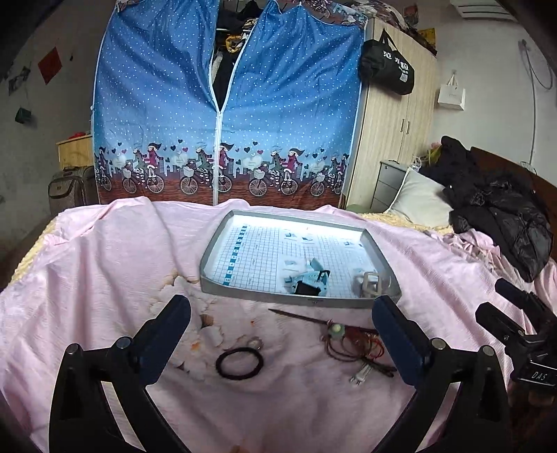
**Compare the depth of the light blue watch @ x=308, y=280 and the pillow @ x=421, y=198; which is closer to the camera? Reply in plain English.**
Of the light blue watch @ x=308, y=280 and the pillow @ x=421, y=198, the camera is closer to the light blue watch.

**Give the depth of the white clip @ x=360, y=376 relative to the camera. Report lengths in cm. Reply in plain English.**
The distance from the camera to the white clip @ x=360, y=376 comes out to 19.9 cm.

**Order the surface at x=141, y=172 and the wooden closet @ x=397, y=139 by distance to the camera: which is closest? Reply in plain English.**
Between the wooden closet @ x=397, y=139 and the surface at x=141, y=172, the nearer to the camera turns out to be the surface at x=141, y=172.

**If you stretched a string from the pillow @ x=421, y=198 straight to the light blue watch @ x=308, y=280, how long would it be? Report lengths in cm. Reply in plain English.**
Measured in 3D, the distance from the pillow @ x=421, y=198 to the light blue watch @ x=308, y=280 is 83.4 cm.

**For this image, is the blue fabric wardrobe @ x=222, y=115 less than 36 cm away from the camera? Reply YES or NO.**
NO.

